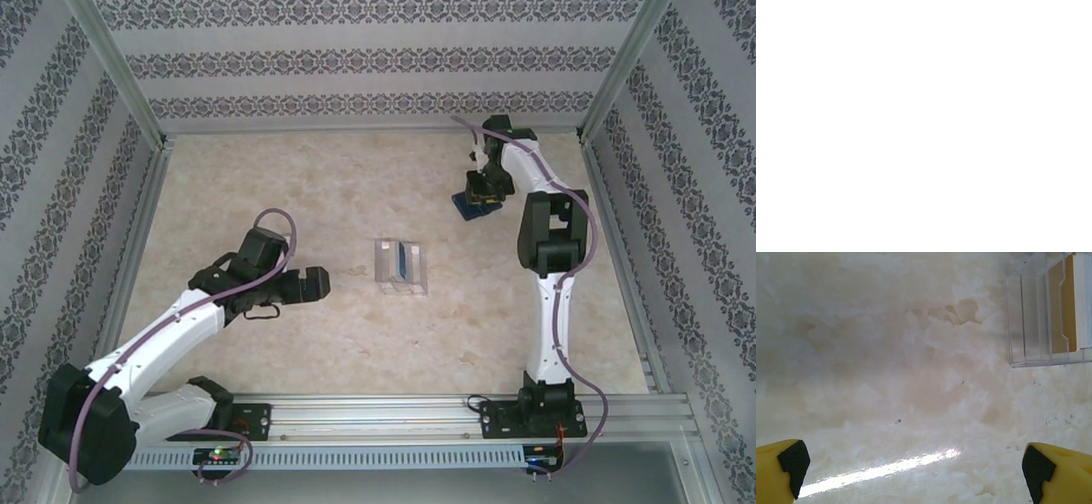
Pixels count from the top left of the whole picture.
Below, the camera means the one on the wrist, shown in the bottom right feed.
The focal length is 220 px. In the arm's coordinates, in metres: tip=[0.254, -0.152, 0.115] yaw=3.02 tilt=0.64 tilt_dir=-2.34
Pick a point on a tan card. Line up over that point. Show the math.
Tan card: pixel (1062, 308)
Going straight down, the gripper lands at: (864, 415)
Offset right in the image ≈ 0.171 m
Offset up in the image ≈ 0.099 m
Image right, in the arm's axes = (cos(yaw), sin(yaw)) = (cos(3.02), sin(3.02)) = (-0.993, 0.121)
Image up, in the arm's axes = (-sin(yaw), cos(yaw)) = (-0.121, -0.993)
Move = offset right × image right + offset up × image up = 0.171 × (-0.993, 0.121) + 0.099 × (-0.121, -0.993) = (-0.182, -0.078) m
Goal = tip + move = (0.254, -0.152) + (-0.182, -0.078) = (0.072, -0.230) m
Distance to move = √((-0.182)² + (-0.078)²) = 0.198 m
Lined up already (within 0.02 m)? 0.198 ≥ 0.02, so no
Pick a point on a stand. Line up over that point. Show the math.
Stand: pixel (1028, 319)
Going straight down, the gripper lands at: (864, 415)
Offset right in the image ≈ 0.191 m
Offset up in the image ≈ 0.105 m
Image right, in the arm's axes = (cos(yaw), sin(yaw)) = (cos(3.02), sin(3.02)) = (-0.993, 0.121)
Image up, in the arm's axes = (-sin(yaw), cos(yaw)) = (-0.121, -0.993)
Move = offset right × image right + offset up × image up = 0.191 × (-0.993, 0.121) + 0.105 × (-0.121, -0.993) = (-0.202, -0.081) m
Goal = tip + move = (0.254, -0.152) + (-0.202, -0.081) = (0.052, -0.233) m
Distance to move = √((-0.202)² + (-0.081)²) = 0.218 m
Lined up already (within 0.02 m)? 0.218 ≥ 0.02, so no
